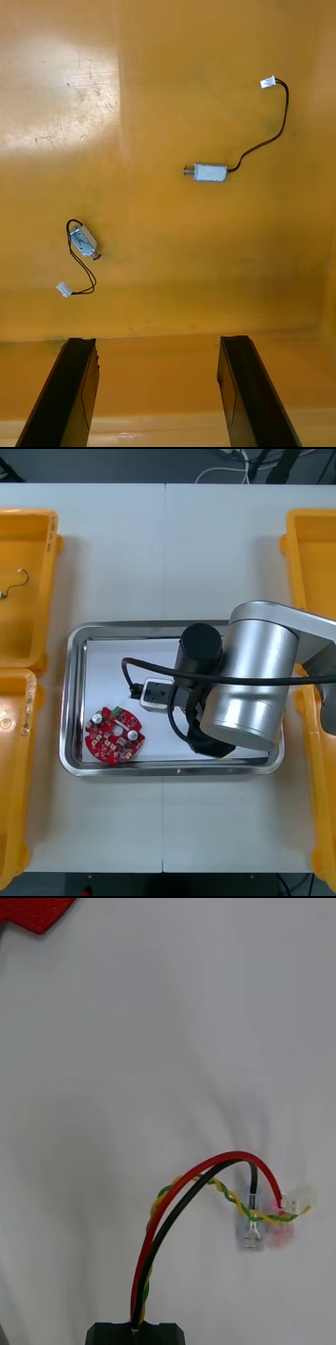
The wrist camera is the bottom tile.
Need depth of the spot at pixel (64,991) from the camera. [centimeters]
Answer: 11.1 centimeters.
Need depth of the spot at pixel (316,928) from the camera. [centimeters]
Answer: 11.2 centimeters.
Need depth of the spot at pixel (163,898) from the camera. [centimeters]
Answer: 10.7 centimeters.
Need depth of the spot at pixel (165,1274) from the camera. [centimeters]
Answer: 13.6 centimeters.
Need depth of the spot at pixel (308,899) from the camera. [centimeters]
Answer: 11.0 centimeters.
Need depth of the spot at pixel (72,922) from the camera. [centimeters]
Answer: 10.6 centimeters.
